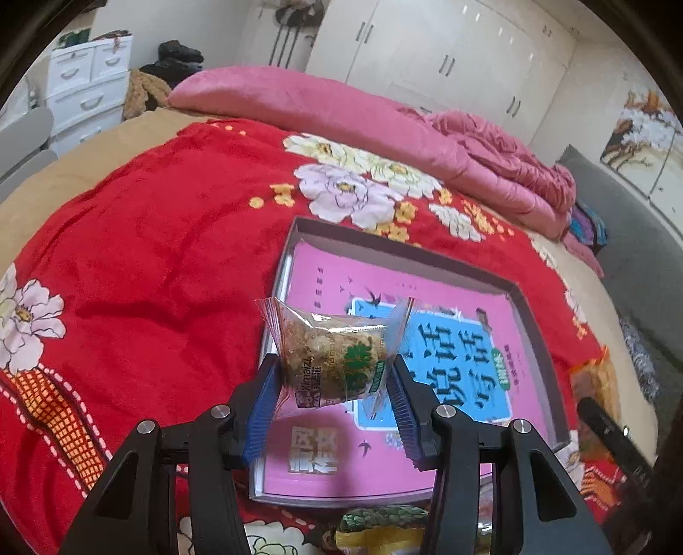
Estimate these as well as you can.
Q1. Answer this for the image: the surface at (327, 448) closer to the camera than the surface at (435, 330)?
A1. yes

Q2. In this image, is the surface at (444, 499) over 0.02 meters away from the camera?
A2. yes

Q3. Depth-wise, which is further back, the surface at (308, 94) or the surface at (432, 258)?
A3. the surface at (308, 94)

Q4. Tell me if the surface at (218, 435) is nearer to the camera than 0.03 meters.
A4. no

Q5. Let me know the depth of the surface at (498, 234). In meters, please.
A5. ~0.452 meters

